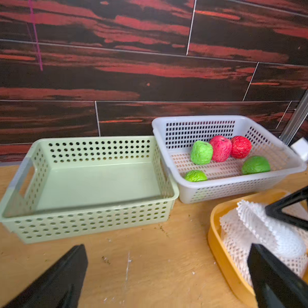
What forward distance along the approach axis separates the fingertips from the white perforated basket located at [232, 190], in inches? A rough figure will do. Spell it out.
Eleven inches.
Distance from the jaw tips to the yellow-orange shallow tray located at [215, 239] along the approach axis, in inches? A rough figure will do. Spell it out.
Six inches.
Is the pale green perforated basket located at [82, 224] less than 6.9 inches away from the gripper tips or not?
No.
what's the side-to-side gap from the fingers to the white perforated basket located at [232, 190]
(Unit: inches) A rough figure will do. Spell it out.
Six inches to the right.
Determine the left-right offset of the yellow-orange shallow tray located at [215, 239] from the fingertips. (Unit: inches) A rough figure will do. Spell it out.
Four inches to the right.
